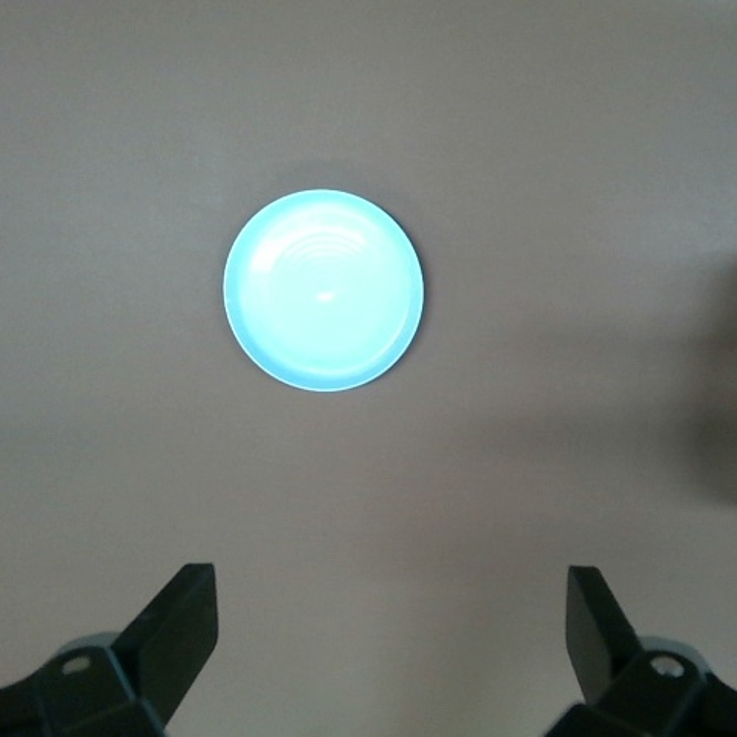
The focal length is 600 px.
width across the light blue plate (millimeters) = 186
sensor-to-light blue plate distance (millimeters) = 563
